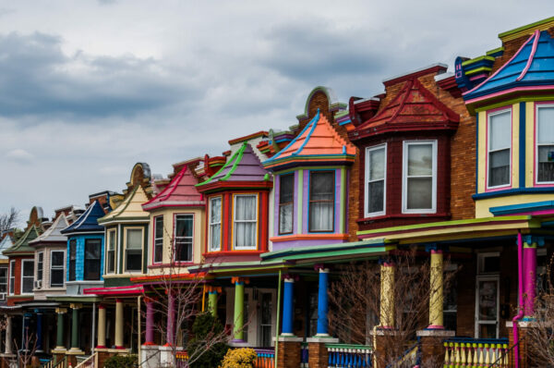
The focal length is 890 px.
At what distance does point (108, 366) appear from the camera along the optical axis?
31.8 meters

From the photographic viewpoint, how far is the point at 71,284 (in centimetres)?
4025

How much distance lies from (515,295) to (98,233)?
23.5 meters

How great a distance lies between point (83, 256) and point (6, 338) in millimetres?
11908

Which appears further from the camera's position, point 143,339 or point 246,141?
point 143,339

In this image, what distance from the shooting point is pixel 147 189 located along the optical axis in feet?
123

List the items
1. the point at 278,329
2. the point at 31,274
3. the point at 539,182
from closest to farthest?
the point at 539,182, the point at 278,329, the point at 31,274

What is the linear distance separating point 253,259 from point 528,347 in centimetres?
1331

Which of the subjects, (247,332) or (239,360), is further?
(247,332)

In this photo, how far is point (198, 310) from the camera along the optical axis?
106 feet

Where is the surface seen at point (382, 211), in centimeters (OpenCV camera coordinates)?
(278, 72, 2338)

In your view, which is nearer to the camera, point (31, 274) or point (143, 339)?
point (143, 339)

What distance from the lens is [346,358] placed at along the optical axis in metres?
22.7

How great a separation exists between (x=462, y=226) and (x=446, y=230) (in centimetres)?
49

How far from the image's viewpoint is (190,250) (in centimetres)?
3306

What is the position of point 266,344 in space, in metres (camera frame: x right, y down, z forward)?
(-0.37, 5.63, 31.20)

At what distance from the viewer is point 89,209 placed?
41.2 m

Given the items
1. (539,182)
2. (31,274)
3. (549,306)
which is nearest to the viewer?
(549,306)

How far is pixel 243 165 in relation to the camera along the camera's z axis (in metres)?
30.4

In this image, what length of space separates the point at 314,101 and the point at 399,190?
657 cm

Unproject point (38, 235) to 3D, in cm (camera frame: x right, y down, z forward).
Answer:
(-1290, 277, 4797)

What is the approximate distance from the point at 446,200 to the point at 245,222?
30.2 feet

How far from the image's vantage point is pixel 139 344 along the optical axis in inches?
1294
